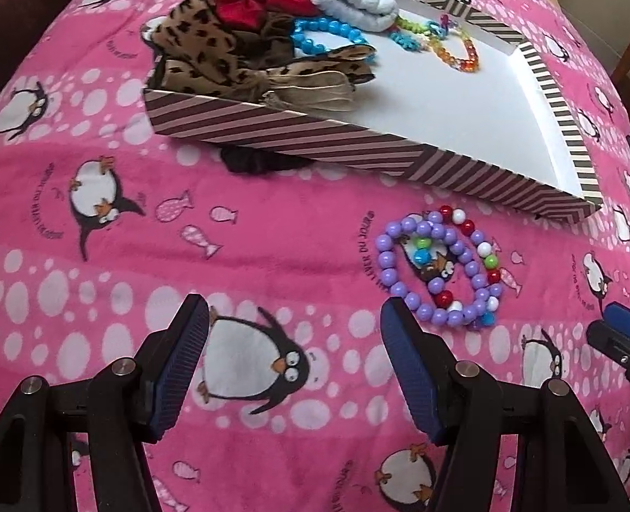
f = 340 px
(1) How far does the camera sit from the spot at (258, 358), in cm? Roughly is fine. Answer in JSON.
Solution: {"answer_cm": 15}
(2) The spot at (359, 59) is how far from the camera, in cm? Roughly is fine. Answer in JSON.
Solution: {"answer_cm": 17}
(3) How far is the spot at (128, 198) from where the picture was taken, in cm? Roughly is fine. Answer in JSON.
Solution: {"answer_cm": 16}
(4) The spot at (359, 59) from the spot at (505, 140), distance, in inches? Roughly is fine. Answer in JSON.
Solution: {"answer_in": 6}
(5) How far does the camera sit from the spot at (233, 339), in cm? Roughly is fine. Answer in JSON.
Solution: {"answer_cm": 15}
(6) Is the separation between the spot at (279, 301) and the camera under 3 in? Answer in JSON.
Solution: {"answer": false}
